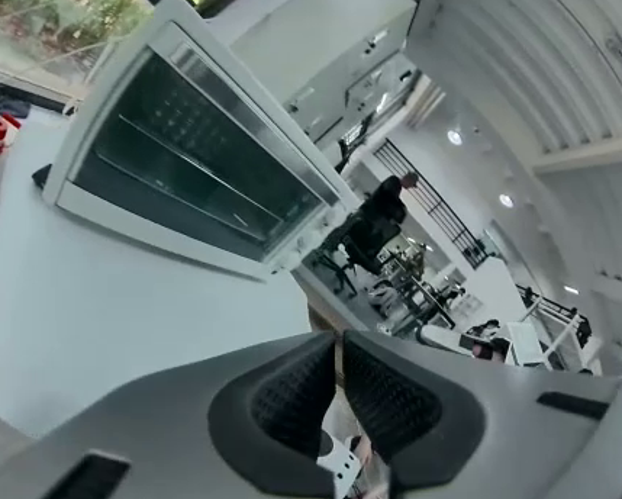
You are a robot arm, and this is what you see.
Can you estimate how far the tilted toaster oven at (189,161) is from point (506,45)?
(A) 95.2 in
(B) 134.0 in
(A)
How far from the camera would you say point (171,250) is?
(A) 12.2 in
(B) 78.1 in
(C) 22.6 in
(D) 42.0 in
(A)
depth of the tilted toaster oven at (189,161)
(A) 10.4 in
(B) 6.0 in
(A)
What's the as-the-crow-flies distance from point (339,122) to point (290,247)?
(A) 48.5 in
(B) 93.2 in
(A)
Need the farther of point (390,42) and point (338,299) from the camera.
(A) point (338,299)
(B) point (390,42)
(A)
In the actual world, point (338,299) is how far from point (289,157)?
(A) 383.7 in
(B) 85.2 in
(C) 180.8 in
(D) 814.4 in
(B)
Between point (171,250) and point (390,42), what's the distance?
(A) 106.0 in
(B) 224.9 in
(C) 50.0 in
(C)
